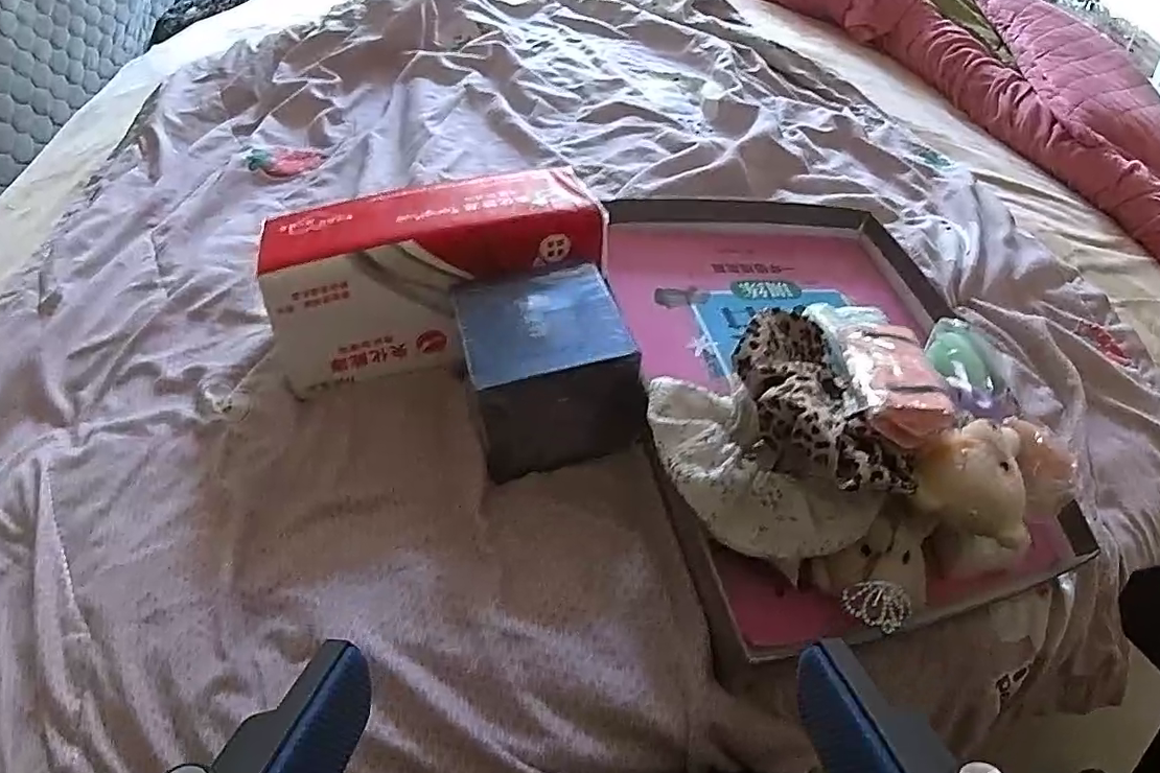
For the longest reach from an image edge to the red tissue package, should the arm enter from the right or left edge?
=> right
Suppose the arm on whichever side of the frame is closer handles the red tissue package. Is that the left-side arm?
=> yes
